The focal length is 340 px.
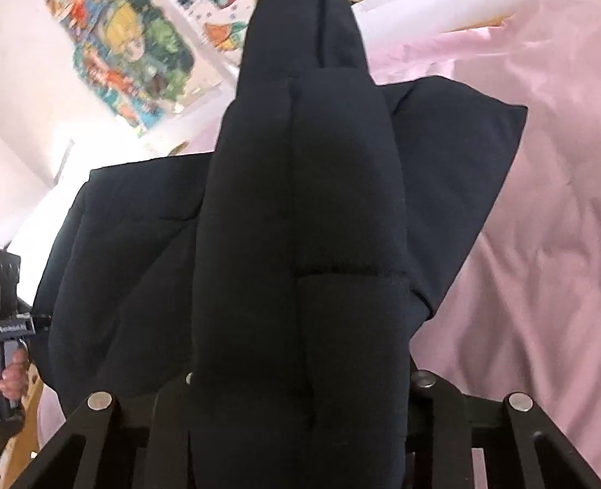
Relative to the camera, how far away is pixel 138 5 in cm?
52.2

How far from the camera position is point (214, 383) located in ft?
0.248

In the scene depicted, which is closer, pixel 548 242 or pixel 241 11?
pixel 548 242

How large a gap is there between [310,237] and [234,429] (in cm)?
5.0

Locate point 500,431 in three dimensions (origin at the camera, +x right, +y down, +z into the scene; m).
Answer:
(0.051, 0.050, 0.065)

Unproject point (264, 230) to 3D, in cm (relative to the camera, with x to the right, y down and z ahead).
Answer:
(-0.9, -0.4, 8.4)

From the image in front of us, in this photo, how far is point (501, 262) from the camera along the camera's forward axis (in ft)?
0.612

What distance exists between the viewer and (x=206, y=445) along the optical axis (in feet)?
0.215

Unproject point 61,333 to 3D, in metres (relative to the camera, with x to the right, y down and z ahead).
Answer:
(-0.160, 0.062, 0.176)

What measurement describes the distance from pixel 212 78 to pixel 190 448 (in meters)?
0.737

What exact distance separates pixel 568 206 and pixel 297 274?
0.188 meters

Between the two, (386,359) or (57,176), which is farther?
(57,176)

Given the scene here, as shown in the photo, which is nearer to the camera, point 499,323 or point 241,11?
point 499,323

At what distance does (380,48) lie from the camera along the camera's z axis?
42.7cm

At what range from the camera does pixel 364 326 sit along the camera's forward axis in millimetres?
72

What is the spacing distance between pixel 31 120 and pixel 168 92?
1075mm

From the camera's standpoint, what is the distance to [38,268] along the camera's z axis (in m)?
1.336

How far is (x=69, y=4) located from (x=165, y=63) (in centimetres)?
37.3

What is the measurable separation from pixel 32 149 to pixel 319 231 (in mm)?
2097

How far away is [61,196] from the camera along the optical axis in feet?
5.090

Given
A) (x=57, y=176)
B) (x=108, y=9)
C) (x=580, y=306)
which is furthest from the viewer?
(x=57, y=176)

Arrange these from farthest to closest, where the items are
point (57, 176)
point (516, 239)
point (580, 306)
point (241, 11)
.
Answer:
point (57, 176) > point (241, 11) > point (516, 239) > point (580, 306)

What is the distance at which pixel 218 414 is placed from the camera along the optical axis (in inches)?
2.78
